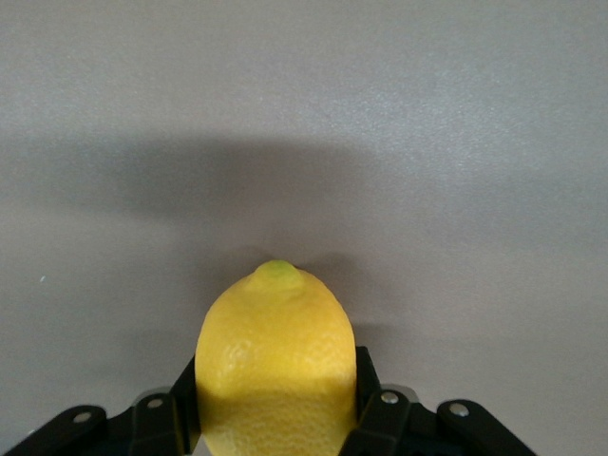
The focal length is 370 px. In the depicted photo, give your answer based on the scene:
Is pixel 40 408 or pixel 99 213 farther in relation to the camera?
pixel 40 408

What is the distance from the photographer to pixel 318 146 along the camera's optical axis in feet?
0.481

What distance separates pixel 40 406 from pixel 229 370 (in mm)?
133

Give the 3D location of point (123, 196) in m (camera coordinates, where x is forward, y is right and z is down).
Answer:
(0.154, -0.077, -0.014)

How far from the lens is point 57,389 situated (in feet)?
0.575

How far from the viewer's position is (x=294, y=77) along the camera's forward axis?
0.141 meters

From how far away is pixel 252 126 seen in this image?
14.6 centimetres

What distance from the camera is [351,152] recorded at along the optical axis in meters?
0.147

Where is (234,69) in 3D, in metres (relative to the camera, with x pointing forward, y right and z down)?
(0.142, -0.028, -0.062)

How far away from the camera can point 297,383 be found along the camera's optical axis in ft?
0.356

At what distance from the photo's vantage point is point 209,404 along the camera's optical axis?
115 mm

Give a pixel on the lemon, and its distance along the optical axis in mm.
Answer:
(275, 332), 113 mm

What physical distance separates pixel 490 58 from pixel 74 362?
222mm

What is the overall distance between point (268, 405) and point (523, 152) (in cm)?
13.2

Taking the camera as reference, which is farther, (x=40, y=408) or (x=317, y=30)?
(x=40, y=408)

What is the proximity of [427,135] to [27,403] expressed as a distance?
0.731ft

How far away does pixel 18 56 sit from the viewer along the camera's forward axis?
14.4cm
